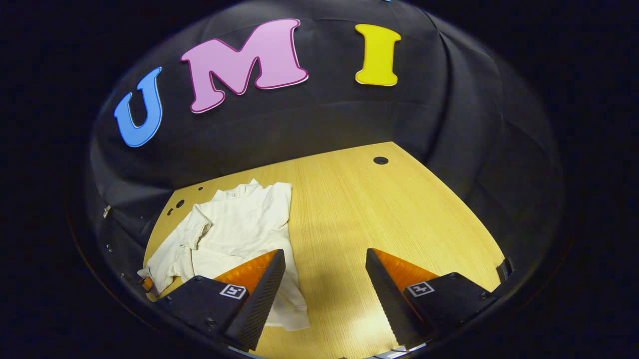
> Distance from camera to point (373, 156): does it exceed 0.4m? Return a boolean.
true
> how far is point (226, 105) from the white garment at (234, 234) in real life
roughly 0.429m
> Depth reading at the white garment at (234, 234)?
roughly 0.345m
